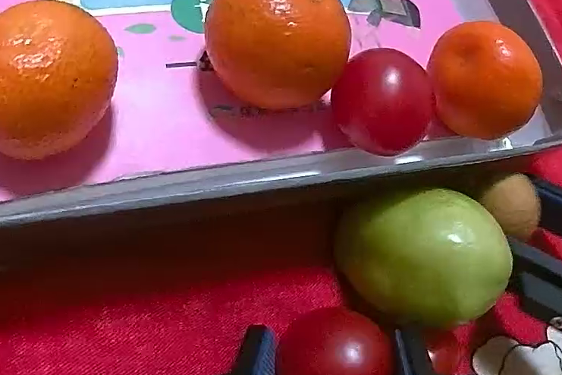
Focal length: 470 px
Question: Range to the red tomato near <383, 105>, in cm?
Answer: 12.4 cm

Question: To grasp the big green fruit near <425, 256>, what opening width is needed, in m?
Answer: 0.049 m

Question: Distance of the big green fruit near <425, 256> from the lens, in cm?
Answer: 11.7 cm

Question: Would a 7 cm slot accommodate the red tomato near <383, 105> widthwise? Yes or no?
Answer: yes

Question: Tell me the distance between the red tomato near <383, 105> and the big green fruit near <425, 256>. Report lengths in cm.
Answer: 4.2 cm

